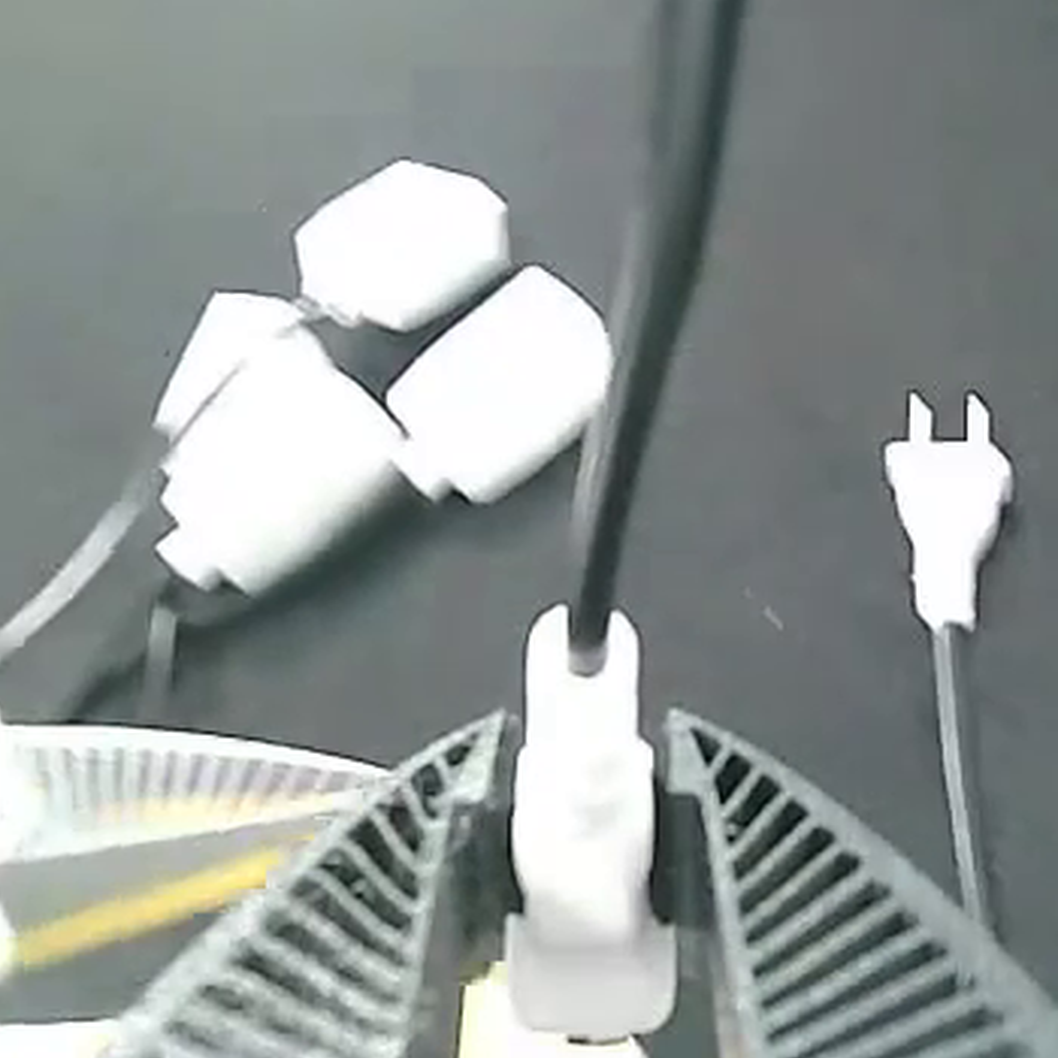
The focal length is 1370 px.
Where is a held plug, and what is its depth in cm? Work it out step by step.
Position in the image: (584, 856)
Opposite edges: (512, 823), (654, 823)
Size in the image = 654 - 512 = 142 px
Real size ≈ 1.2 cm
Depth = focal length · real size / size in the image = 1370 · 1.2 / 142 = 11.6 cm
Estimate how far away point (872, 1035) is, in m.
0.09
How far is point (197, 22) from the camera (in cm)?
46.7
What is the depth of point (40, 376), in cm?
37.7
